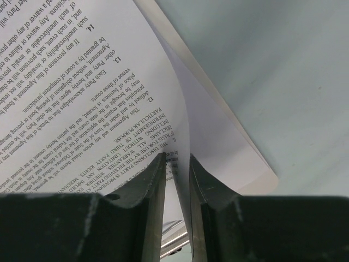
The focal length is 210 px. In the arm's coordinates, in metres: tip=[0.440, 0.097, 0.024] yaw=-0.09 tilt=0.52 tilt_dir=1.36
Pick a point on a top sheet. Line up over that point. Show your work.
Top sheet: pixel (109, 82)
Going straight down, the gripper lands at: (174, 148)
Gap right in the picture ≈ -0.043 m
Gap up in the picture ≈ 0.049 m
Picture right, in the arm's axes = (cos(yaw), sin(yaw)) = (cos(-0.09), sin(-0.09)) = (0.996, -0.090)
Picture up, in the arm's axes = (-sin(yaw), cos(yaw)) = (0.090, 0.996)
Move = gap right × picture right + gap up × picture up = -0.043 × (0.996, -0.090) + 0.049 × (0.090, 0.996) = (-0.038, 0.053) m
Goal = tip + move = (0.440, 0.097) + (-0.038, 0.053) = (0.402, 0.150) m
Length of the move = √((-0.038)² + 0.053²) = 0.065 m
Already lined up (within 0.02 m)? 0.065 ≥ 0.02, so no
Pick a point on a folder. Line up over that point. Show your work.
Folder: pixel (240, 158)
Going straight down, the gripper lands at: (174, 148)
Gap right in the picture ≈ 0.053 m
Gap up in the picture ≈ -0.011 m
Picture right, in the arm's axes = (cos(yaw), sin(yaw)) = (cos(-0.09), sin(-0.09)) = (0.996, -0.090)
Picture up, in the arm's axes = (-sin(yaw), cos(yaw)) = (0.090, 0.996)
Move = gap right × picture right + gap up × picture up = 0.053 × (0.996, -0.090) + (-0.011) × (0.090, 0.996) = (0.052, -0.016) m
Goal = tip + move = (0.440, 0.097) + (0.052, -0.016) = (0.492, 0.081) m
Length of the move = √(0.052² + (-0.016)²) = 0.054 m
Already lined up (within 0.02 m)? 0.054 ≥ 0.02, so no
